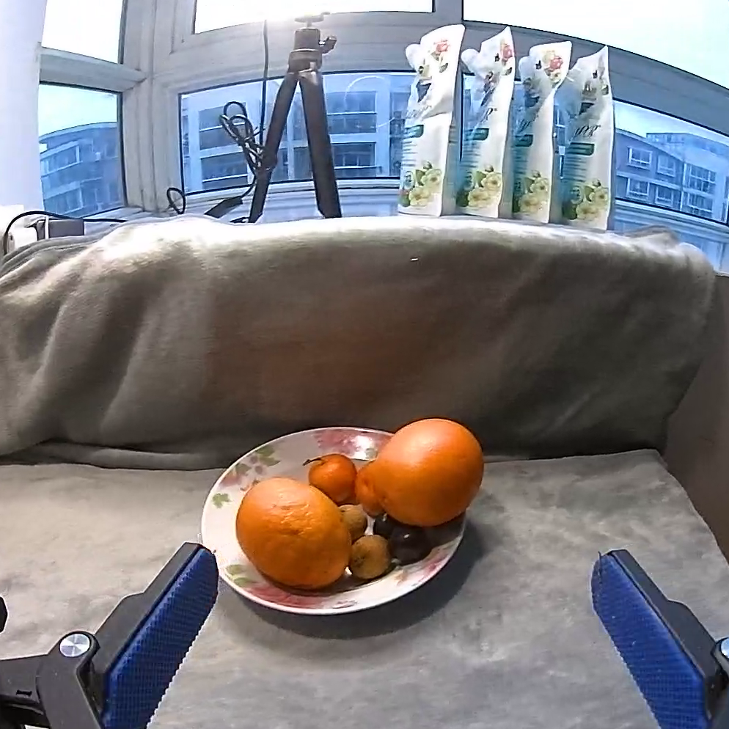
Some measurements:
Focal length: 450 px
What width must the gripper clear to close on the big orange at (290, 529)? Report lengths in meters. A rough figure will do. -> 0.07 meters.
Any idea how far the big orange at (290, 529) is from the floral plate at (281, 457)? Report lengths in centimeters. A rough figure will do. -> 13 centimeters.
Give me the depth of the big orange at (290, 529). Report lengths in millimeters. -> 227 millimeters.
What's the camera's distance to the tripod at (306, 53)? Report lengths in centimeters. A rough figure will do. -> 31 centimeters.
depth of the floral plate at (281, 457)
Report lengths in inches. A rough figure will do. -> 14 inches.
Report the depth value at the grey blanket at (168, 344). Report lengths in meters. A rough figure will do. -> 0.31 meters.
